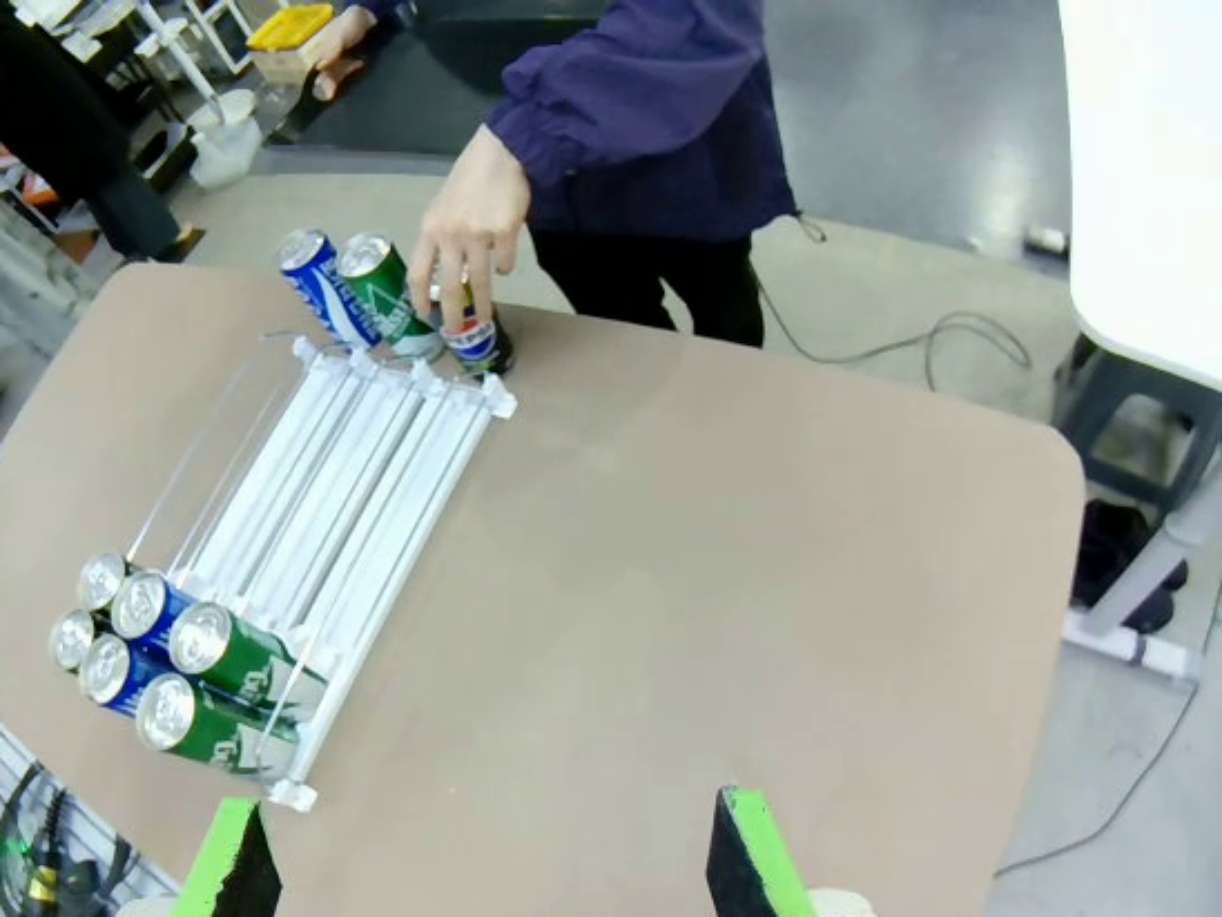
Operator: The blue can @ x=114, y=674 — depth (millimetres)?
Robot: Somewhere near 528 millimetres.
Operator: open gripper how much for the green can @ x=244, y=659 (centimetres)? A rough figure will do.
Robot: That'd be about 5 centimetres.
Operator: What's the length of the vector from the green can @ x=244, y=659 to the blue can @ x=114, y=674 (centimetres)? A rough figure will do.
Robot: I'd say 10 centimetres.
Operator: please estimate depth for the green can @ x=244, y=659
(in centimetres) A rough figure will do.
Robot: Maybe 52 centimetres.
